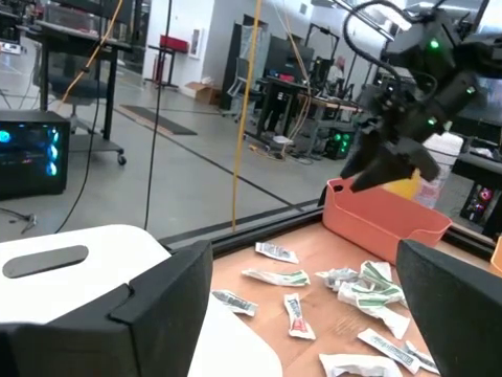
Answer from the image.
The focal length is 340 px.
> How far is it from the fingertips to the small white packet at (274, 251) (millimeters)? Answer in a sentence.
The Euclidean distance from the gripper fingertips to the small white packet at (274, 251) is 362 mm.
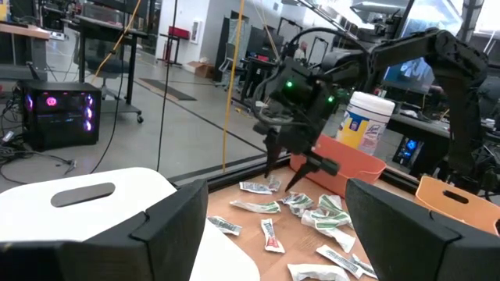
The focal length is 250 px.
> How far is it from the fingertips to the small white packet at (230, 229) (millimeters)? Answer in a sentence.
The Euclidean distance from the gripper fingertips to the small white packet at (230, 229) is 255 mm.
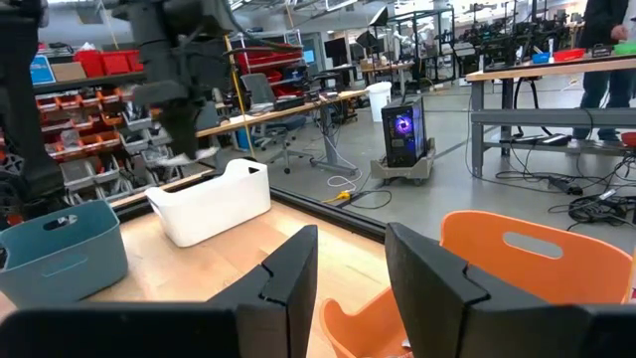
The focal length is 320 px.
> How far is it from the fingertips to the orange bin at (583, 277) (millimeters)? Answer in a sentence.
The Euclidean distance from the gripper fingertips to the orange bin at (583, 277) is 249 mm.
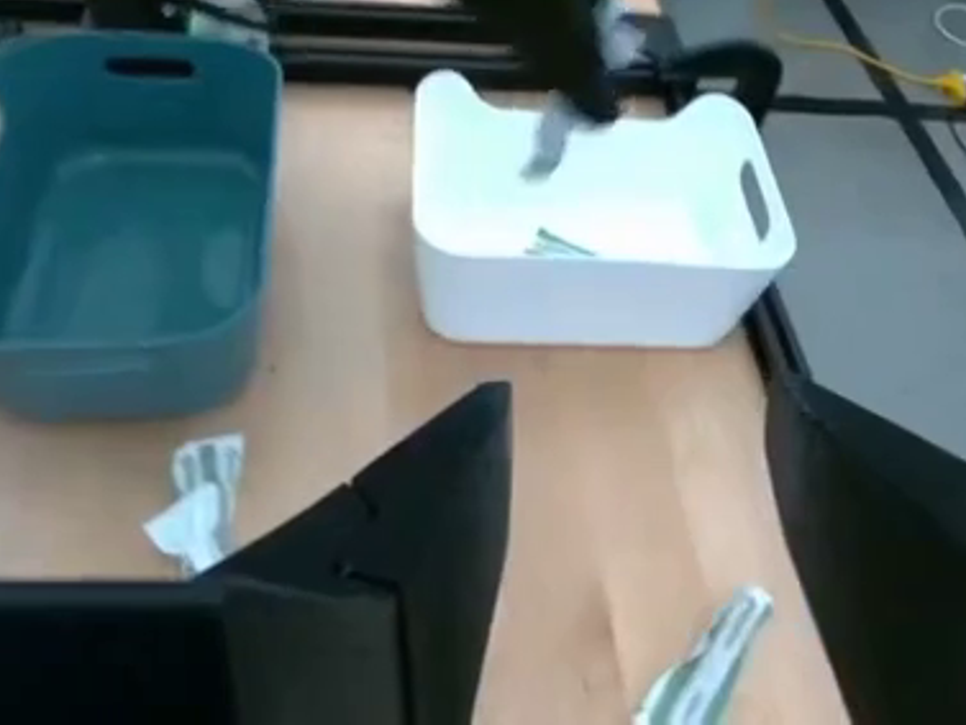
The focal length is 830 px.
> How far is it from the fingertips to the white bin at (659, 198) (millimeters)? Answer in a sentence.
The Euclidean distance from the gripper fingertips to the white bin at (659, 198) is 432 mm.
